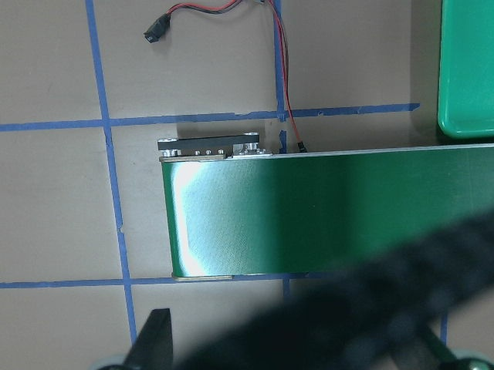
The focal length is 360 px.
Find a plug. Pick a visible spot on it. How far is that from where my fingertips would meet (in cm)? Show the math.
Where the fingertips would meet: at (276, 314), depth: about 16.0 cm
Plug: at (158, 28), depth: about 44.6 cm
Ahead = object depth - fingertip depth = 44.6 - 16.0 = 28.6 cm
Right of the fingertips: about -12.5 cm
Down from the fingertips: about -25.4 cm
Straight-line distance = sqrt(ahead^2 + right^2 + down^2) = sqrt(28.6^2 + (-12.5)^2 + (-25.4)^2) = 40.2 cm
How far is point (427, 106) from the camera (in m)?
0.478
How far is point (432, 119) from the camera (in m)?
0.481
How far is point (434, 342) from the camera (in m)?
0.115
